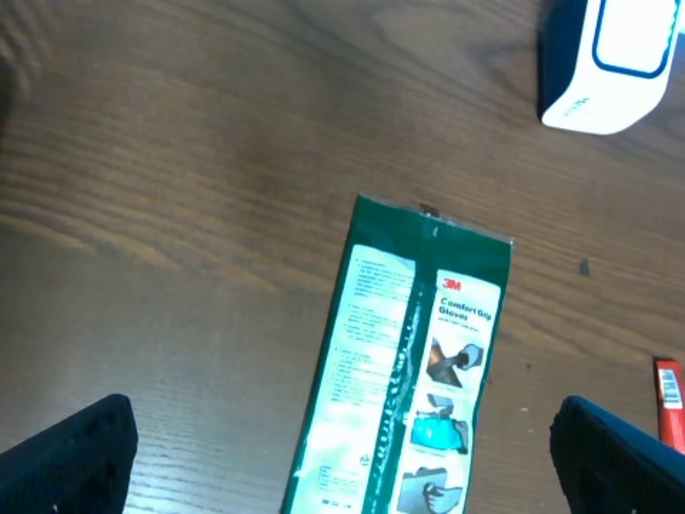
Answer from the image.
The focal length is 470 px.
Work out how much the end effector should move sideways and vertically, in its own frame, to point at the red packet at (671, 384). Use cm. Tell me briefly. The gripper should go 29.5 cm right and 21.0 cm down.
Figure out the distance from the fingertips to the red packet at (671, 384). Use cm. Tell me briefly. About 43.8 cm straight-line.
